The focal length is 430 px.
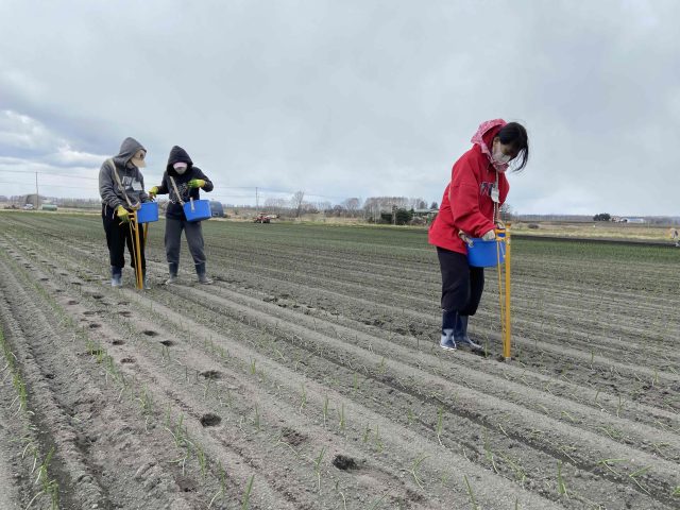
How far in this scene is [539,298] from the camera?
264 inches

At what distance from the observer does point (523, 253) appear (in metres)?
15.5

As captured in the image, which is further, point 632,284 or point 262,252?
point 262,252

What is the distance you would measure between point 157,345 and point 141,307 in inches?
59.7

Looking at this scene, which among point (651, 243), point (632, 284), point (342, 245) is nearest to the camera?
point (632, 284)

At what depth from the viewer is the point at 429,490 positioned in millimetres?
1933

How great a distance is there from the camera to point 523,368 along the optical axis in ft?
11.3

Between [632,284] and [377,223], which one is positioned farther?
[377,223]

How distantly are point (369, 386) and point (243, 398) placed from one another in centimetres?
87

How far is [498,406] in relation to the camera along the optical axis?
2.74 meters

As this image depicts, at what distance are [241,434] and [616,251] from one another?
20123 mm

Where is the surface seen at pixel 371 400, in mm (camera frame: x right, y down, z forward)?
(205, 948, 2812)

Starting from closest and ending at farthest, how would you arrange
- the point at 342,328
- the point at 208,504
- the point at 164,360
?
the point at 208,504
the point at 164,360
the point at 342,328

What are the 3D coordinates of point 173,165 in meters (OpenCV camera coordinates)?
(-2.47, -1.34, 6.41)

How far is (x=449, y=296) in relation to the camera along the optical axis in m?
3.70

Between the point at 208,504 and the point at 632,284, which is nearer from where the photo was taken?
the point at 208,504

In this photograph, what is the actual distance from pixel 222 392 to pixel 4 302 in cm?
375

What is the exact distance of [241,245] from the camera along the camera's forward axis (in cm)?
1444

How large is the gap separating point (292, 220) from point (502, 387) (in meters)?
60.4

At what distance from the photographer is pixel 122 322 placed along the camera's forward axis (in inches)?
170

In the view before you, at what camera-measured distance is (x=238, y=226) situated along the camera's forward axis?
110ft

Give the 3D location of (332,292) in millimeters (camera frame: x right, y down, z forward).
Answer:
(-122, 578, 6602)

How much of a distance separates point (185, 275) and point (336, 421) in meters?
5.69
